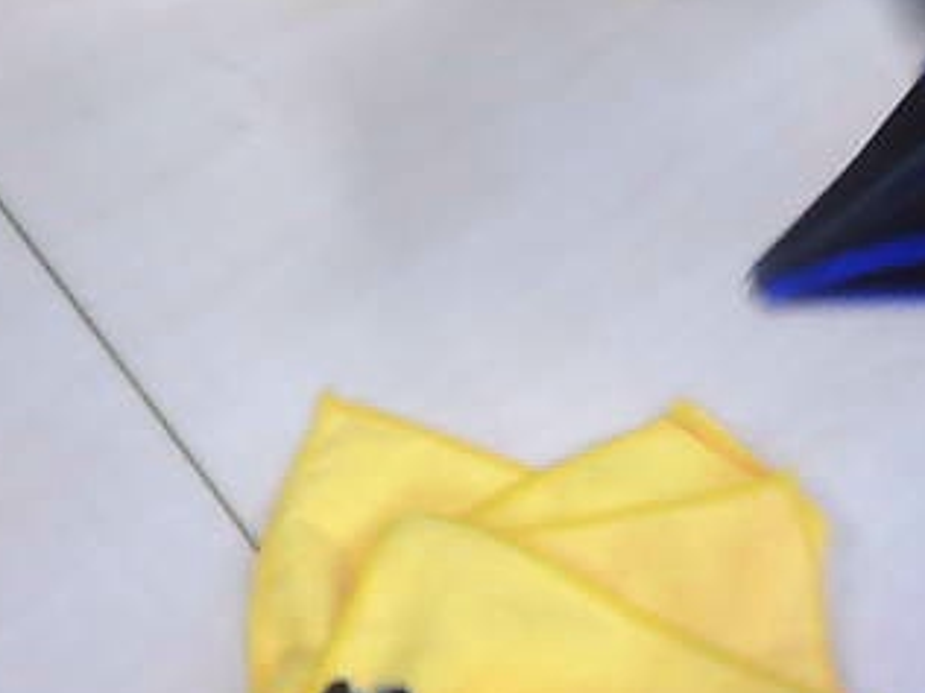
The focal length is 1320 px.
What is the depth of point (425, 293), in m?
0.551
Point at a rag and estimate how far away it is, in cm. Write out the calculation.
Position in the image: (542, 659)
Opposite edges: (246, 631), (832, 641)
Size in the image = √((832 - 246)² + (641 - 631)²) = 586 px
Real size ≈ 21.0 cm
Distance from the camera = focal length × real size / size in the image = 1320 × 21.0 / 586 = 47.3 cm
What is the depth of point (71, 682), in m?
0.446
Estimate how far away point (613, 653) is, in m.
0.467
